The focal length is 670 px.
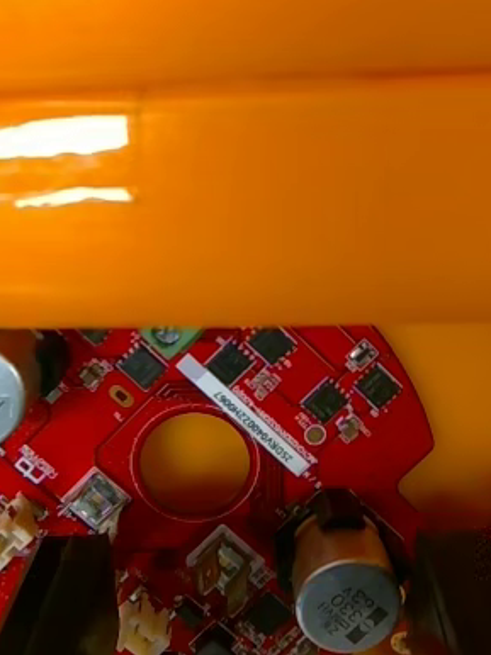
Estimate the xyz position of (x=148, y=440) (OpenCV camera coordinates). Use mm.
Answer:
(-16, 19, 117)

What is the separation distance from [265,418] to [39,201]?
0.077 m

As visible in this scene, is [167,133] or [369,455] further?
[369,455]

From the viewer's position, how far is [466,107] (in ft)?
0.115

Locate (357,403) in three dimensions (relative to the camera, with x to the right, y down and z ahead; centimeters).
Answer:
(1.8, 1.2, 11.1)

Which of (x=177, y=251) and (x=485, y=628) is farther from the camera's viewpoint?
(x=485, y=628)

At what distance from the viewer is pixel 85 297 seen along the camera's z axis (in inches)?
1.65

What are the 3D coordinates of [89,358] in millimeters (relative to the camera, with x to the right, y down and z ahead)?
(-25, 5, 107)

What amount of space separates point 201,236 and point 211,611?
0.099 m

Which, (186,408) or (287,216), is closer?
(287,216)

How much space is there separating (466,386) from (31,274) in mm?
86

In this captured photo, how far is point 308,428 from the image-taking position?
112mm

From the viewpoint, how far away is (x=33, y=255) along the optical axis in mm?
41

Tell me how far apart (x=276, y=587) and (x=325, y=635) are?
1.8 centimetres

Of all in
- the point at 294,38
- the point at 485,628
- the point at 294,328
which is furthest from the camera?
the point at 294,328

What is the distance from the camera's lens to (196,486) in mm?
119

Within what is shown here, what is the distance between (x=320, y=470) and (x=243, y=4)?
92 millimetres

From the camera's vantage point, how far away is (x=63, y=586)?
0.096 meters

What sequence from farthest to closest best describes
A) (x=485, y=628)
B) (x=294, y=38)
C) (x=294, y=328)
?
(x=294, y=328), (x=485, y=628), (x=294, y=38)

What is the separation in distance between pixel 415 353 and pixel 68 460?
0.059 metres

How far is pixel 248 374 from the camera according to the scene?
10.9 cm

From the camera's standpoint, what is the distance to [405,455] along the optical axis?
0.114 metres

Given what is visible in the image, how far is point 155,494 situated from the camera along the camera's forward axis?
0.389 ft
